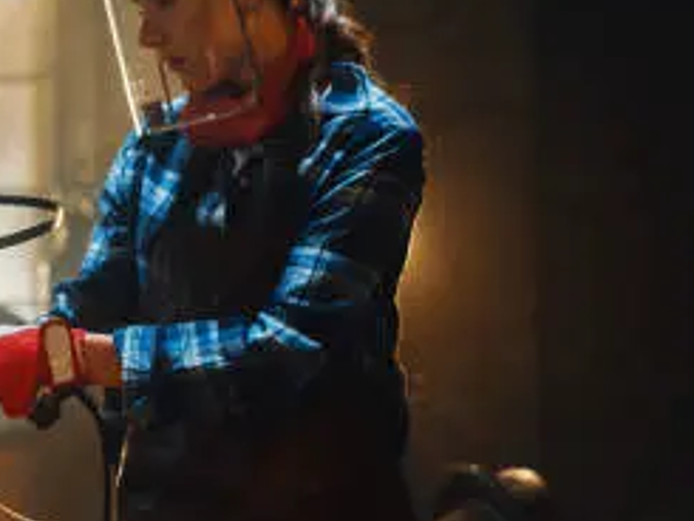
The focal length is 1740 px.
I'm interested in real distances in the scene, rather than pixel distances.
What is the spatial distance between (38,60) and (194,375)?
8.59 ft

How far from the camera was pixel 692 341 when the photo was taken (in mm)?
4410

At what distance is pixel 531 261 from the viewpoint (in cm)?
432

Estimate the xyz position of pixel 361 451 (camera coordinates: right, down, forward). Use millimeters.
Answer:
(14, 195, 1776)

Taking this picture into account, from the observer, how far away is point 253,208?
5.88 feet

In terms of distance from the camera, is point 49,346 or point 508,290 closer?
point 49,346

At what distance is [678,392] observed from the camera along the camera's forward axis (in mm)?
4399

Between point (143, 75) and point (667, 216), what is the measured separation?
259 centimetres

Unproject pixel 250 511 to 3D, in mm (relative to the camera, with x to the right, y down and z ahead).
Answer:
(-96, 251, 1738)

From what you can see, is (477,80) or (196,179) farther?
(477,80)

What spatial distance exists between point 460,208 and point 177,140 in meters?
2.43

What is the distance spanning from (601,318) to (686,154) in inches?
18.3

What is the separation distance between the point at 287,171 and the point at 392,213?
0.13 meters

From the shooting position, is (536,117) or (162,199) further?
(536,117)

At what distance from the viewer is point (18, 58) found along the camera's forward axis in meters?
4.12

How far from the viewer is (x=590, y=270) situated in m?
4.36

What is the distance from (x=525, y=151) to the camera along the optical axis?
4.31m

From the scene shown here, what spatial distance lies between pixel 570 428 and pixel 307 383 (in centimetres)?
275

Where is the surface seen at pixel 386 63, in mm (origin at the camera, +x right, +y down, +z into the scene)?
(94, -475, 4217)

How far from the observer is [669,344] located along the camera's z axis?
14.4 ft

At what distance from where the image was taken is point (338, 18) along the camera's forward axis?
192cm
